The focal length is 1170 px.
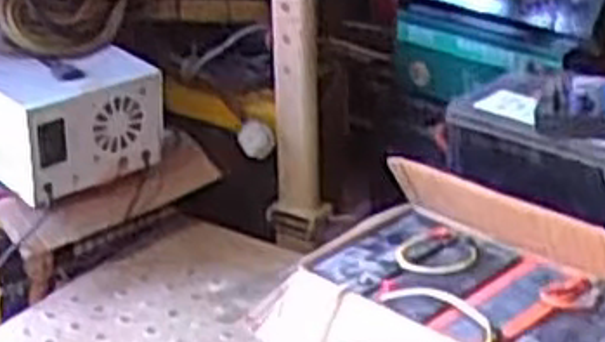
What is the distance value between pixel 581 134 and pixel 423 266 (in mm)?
212

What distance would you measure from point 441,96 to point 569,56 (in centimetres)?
21.4

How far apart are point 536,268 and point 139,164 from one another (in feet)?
1.649

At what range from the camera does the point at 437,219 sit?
4.307 feet

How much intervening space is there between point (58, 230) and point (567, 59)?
2.180ft

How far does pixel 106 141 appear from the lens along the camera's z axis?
139.1 centimetres

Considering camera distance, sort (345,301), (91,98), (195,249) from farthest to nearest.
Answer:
(195,249), (91,98), (345,301)

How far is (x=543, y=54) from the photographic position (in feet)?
4.914

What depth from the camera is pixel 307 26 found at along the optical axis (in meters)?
1.409

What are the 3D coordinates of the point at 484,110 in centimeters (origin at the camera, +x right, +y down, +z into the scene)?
(20.0, -6.7, 130.7)

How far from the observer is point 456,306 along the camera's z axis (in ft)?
3.859

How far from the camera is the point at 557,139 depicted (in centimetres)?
123.4

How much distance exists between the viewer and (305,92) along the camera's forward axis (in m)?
1.436

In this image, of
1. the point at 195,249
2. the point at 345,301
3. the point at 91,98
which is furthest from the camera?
the point at 195,249

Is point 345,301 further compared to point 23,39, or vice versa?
point 23,39

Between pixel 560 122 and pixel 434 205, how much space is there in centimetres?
17.1

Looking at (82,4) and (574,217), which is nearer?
(574,217)

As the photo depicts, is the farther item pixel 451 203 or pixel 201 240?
pixel 201 240

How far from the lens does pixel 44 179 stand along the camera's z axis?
135.0 centimetres

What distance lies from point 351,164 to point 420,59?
0.174m

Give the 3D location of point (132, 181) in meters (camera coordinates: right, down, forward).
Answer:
(-0.212, 0.013, 1.450)

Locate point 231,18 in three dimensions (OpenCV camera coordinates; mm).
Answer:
(-95, -205, 1561)

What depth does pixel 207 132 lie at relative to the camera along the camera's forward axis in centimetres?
155.1
